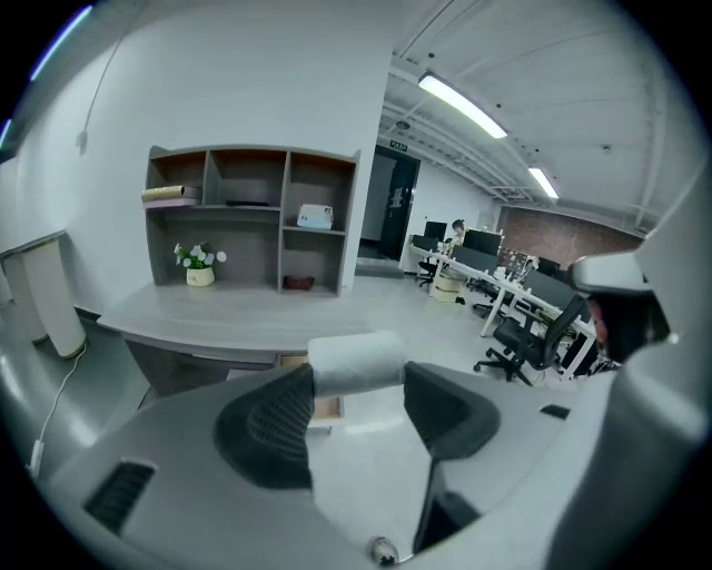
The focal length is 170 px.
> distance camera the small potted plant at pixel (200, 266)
0.551 m
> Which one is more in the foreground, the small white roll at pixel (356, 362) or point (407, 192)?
The small white roll at pixel (356, 362)
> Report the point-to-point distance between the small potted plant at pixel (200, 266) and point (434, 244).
3.175 m
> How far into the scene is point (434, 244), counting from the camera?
2.864 m
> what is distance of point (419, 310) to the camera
2.335 m
